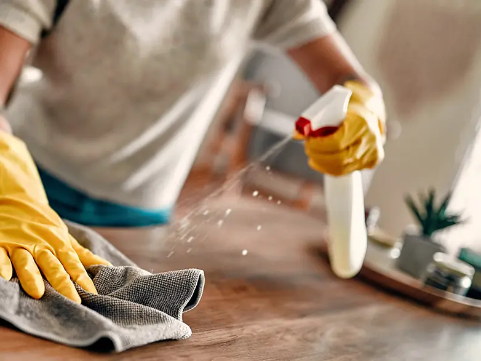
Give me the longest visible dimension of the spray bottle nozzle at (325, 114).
89 millimetres

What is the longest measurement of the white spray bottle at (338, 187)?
266 millimetres

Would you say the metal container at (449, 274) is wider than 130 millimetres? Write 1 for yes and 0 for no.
0

